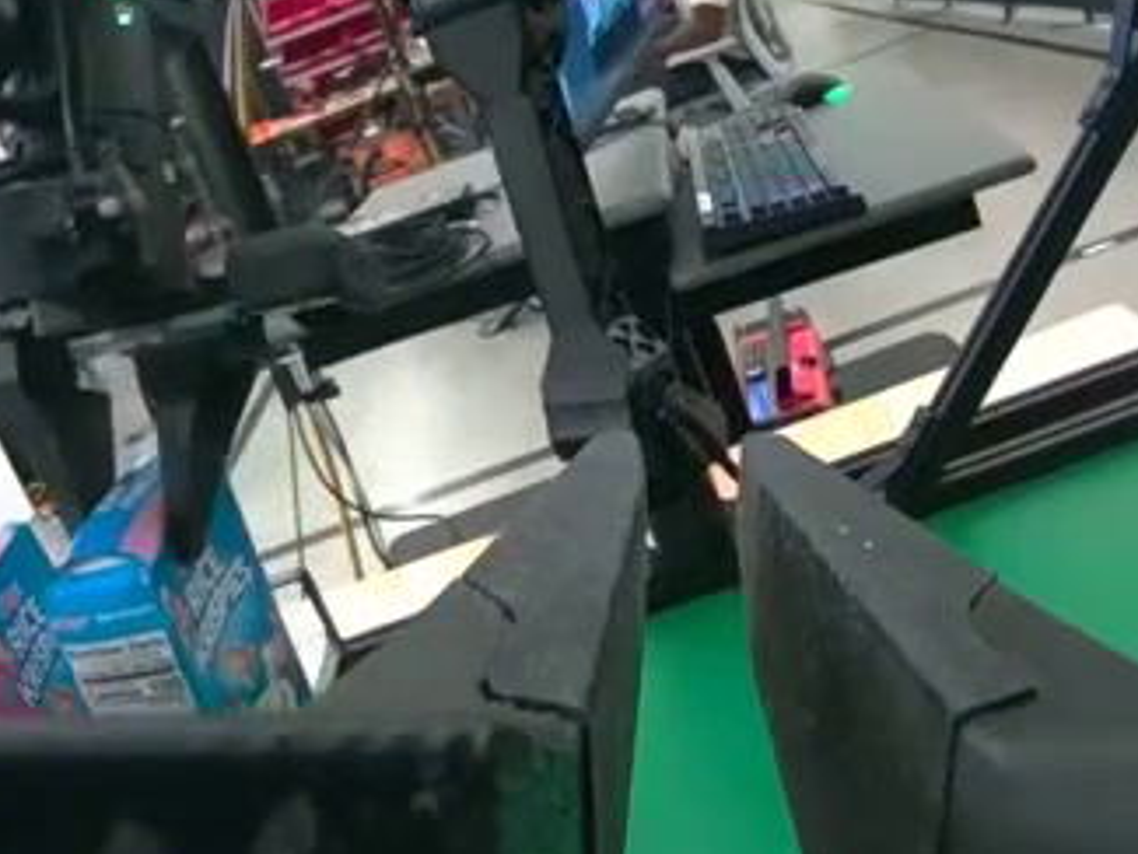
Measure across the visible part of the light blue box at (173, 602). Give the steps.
Real size ≈ 7.6 cm
Edge pixels: (62, 645), (262, 569)
Size in the image = sqrt((262 - 62)^2 + (645 - 569)^2) = 214 px
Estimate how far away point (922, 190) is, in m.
1.046
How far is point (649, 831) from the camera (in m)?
0.532
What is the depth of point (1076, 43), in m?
4.556
